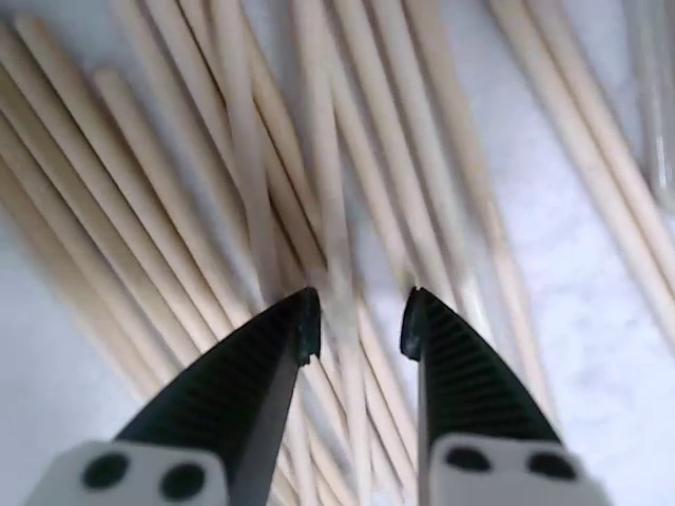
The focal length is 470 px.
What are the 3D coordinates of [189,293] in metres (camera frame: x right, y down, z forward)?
(-0.045, 0.011, 0.135)

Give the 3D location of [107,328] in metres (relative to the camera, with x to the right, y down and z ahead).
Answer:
(-0.069, 0.022, 0.137)

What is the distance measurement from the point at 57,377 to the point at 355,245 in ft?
0.32

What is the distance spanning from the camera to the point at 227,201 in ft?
0.41

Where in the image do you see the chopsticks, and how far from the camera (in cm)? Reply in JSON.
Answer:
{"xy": [243, 191], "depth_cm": 12.3}

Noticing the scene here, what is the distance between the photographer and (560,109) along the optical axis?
11.7 cm

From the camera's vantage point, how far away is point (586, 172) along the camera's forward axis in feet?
0.41

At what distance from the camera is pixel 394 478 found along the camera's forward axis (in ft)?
0.55

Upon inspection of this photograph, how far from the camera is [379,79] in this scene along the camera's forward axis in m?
0.11

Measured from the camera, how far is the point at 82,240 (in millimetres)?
127

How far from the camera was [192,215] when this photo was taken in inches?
4.95

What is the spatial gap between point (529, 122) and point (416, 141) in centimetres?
2.9

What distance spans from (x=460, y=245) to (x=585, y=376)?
0.07 m

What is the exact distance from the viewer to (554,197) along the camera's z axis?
0.423ft

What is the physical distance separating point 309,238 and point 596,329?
0.302 ft
